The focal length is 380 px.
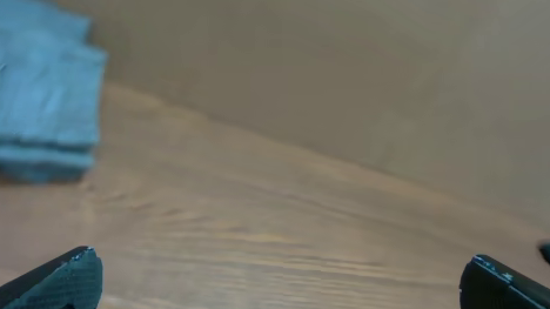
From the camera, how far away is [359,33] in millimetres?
587

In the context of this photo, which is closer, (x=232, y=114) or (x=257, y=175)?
(x=257, y=175)

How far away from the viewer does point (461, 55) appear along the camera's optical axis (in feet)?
2.02

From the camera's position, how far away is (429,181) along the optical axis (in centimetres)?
76.1

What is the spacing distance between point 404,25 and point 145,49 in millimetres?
407

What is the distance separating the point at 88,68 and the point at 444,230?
605mm

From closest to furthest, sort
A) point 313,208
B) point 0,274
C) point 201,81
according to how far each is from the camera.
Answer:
1. point 0,274
2. point 313,208
3. point 201,81

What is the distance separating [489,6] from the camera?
0.57 m

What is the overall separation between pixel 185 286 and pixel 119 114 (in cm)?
29.2

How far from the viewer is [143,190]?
1.454 feet

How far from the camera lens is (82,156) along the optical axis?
1.303ft

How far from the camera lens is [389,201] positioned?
0.66 metres

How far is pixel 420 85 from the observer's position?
64.2cm

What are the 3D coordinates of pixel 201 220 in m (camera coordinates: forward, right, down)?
(0.442, -0.083, 0.075)

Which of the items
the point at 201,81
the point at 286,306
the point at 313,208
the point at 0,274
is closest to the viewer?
the point at 0,274

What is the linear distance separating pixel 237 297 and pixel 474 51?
1.755 feet

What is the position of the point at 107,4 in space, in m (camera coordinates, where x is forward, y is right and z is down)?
(0.549, -0.244, -0.219)

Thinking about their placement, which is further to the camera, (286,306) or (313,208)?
(313,208)

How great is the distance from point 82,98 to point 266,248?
0.28 m

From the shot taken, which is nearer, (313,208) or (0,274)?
(0,274)

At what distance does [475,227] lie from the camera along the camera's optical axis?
706mm

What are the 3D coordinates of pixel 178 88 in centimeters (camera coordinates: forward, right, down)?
(62.7, -15.9, -10.9)

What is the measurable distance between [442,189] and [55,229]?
2.247 feet
